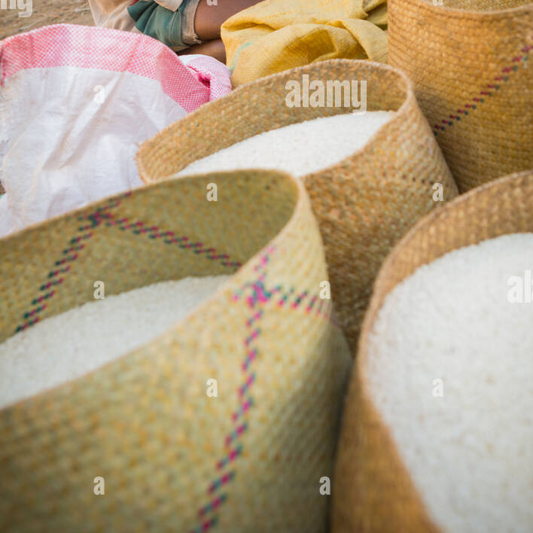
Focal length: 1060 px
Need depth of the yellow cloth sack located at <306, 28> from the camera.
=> It's roughly 1.794 metres from the lens.
